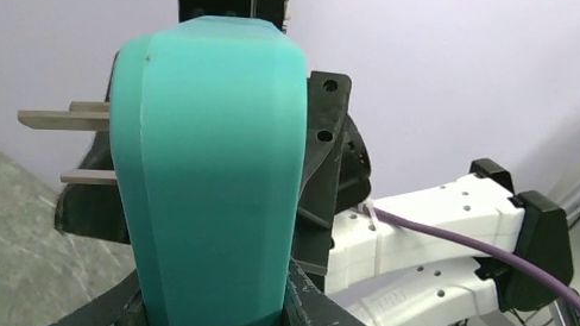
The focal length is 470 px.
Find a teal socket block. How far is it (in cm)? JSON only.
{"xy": [208, 126], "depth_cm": 6.9}
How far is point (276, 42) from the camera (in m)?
0.074
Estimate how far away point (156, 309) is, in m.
0.096
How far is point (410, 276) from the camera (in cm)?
45.9
